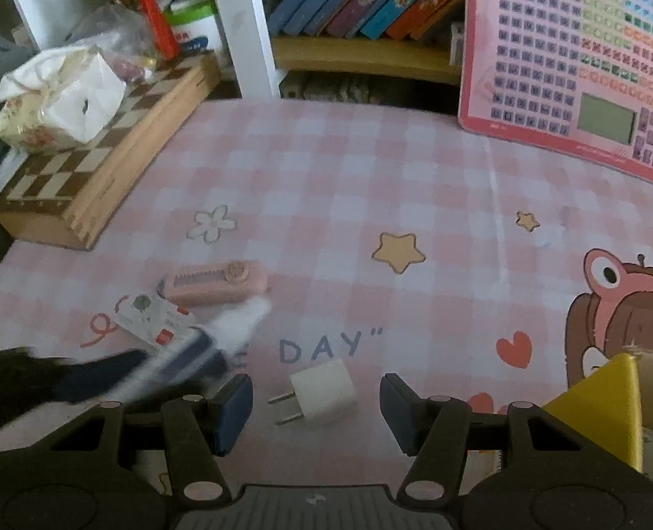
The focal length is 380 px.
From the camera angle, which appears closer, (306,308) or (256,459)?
(256,459)

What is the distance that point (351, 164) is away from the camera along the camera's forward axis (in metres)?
0.31

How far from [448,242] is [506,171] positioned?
0.349 ft

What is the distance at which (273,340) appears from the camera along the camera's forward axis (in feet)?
0.72

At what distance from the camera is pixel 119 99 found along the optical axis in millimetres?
320

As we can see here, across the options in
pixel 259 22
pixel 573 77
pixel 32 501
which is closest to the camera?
pixel 32 501

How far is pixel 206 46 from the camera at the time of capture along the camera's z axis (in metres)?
0.41

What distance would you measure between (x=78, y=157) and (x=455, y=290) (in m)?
0.34

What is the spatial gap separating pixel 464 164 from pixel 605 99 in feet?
0.59

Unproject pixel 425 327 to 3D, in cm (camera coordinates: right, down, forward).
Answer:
(6.0, 3.7, 21.8)

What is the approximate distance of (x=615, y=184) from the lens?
28.5cm

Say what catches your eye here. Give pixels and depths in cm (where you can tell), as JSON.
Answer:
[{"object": "yellow cardboard container", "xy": [629, 404]}, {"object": "bottle", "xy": [205, 347], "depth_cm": 17.7}, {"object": "tissue pack", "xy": [58, 100], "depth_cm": 24.8}, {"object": "pink keyboard toy", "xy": [587, 67], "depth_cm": 25.9}, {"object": "white plug adapter", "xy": [320, 395], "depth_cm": 18.5}, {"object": "wooden chessboard box", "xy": [108, 157], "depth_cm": 28.0}]

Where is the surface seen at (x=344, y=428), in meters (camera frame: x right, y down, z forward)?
(0.010, 0.087, 0.187)

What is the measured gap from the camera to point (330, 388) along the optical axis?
188 millimetres

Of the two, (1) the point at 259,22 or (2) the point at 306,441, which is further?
(1) the point at 259,22

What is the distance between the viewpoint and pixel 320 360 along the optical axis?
211 millimetres

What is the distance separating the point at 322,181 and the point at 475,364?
0.18 meters

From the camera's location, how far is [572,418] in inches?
3.94
